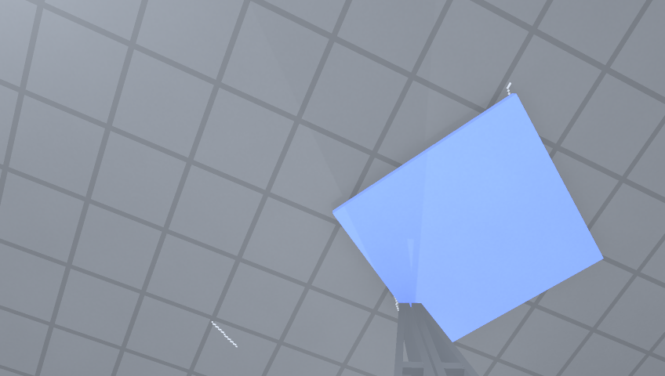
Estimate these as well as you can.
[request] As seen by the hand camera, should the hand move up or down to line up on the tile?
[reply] Up
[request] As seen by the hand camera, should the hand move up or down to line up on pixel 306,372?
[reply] Down
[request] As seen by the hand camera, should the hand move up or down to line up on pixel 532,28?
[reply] Up
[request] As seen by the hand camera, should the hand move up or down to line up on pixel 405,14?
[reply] Up
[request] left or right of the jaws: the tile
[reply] Right
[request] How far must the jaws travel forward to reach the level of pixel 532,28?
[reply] Roughly 0.007 meters
